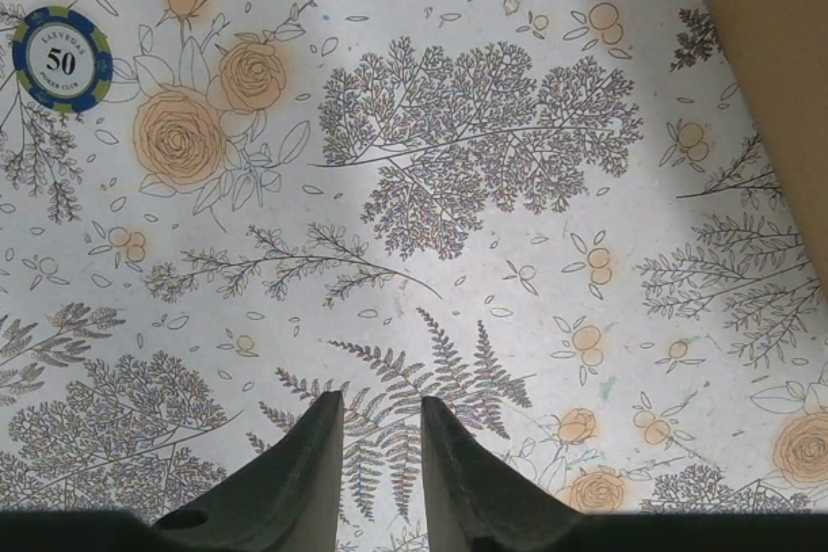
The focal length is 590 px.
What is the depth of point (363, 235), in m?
0.255
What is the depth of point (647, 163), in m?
0.243
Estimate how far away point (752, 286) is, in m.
0.258
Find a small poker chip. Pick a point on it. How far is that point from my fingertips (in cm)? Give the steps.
Where the fingertips would meet: at (384, 405), depth ≈ 14.9 cm
Small poker chip: at (61, 50), depth ≈ 23.3 cm
Ahead = object depth − fingertip depth = 23.3 − 14.9 = 8.4 cm
Right of the fingertips ≈ -13.2 cm
Down from the fingertips ≈ -13.3 cm
Straight-line distance = √(ahead² + right² + down²) = √(8.4² + (-13.2)² + (-13.3)²) = 20.5 cm
